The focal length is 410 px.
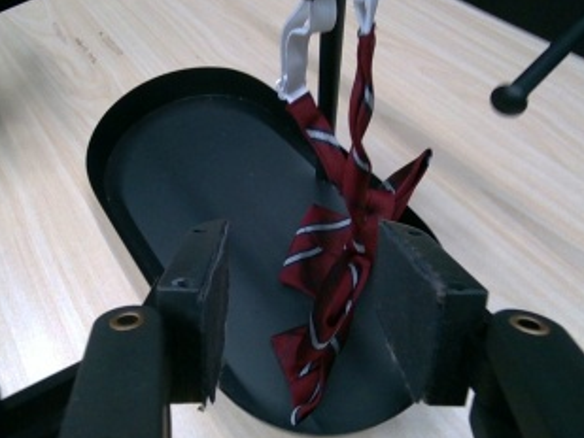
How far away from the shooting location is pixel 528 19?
0.13 meters

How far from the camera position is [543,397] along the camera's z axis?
2.07 inches

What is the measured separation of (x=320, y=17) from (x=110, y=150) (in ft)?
0.76

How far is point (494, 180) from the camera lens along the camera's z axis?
0.31m

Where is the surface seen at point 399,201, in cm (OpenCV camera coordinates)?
(5.7, -1.0, 22.3)

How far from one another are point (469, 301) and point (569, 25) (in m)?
0.09

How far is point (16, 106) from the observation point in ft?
1.19

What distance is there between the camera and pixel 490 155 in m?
0.32

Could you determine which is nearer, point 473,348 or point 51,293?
point 473,348

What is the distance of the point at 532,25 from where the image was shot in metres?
0.13

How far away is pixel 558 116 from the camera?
341 millimetres

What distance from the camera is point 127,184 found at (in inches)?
12.24

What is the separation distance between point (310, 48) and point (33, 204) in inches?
11.11

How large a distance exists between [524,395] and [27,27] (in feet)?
1.79

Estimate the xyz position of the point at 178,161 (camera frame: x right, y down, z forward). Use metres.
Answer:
(-0.090, -0.046, 0.321)

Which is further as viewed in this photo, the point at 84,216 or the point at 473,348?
the point at 84,216

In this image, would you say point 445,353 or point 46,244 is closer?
point 445,353

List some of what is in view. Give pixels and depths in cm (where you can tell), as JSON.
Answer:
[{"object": "white strap", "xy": [297, 42], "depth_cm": 17.6}, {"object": "tie", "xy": [335, 278]}]
